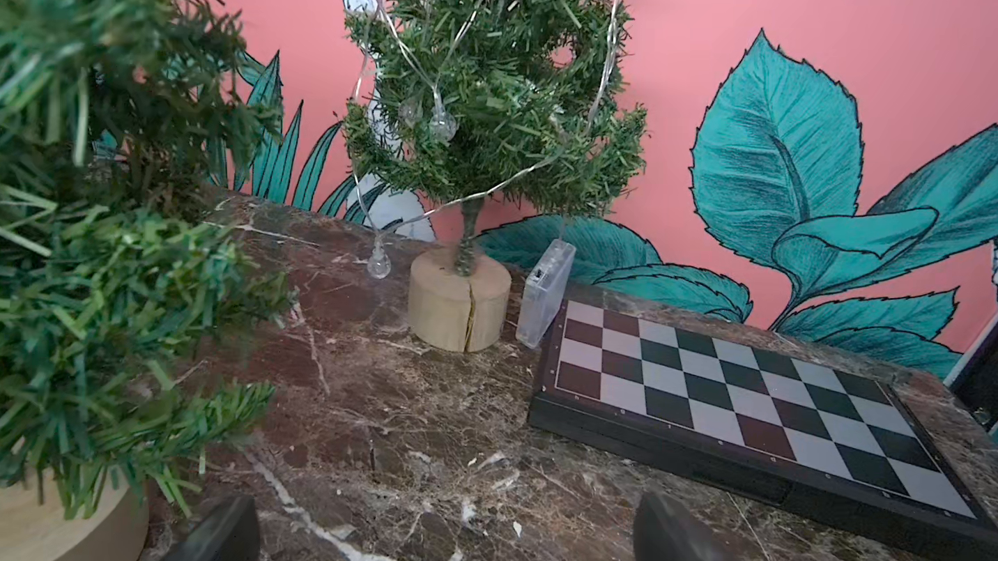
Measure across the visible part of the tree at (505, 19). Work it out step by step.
Physical size ≈ 19.5 cm
Edges: (348, 16), (626, 22)
Size in the image = √((626 - 348)² + (22 - 16)²) = 278 px
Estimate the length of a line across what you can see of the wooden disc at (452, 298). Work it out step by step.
Physical size ≈ 8.6 cm
Edges: (409, 291), (505, 308)
Size in the image = √((505 - 409)² + (308 - 291)²) = 97 px
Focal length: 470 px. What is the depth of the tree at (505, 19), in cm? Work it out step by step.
Depth = focal length · physical size / size in the image = 470 · 19.5 / 278 = 33.0 cm
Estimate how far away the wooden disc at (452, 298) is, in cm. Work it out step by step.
Depth = focal length · physical size / size in the image = 470 · 8.6 / 97 = 41.7 cm
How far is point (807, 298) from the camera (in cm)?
51.0
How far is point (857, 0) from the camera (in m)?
0.414
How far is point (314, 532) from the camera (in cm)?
26.4
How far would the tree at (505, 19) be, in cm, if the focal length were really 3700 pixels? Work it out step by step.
Depth = focal length · physical size / size in the image = 3700 · 19.5 / 278 = 259.5 cm
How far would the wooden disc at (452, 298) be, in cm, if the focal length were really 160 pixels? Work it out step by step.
Depth = focal length · physical size / size in the image = 160 · 8.6 / 97 = 14.2 cm
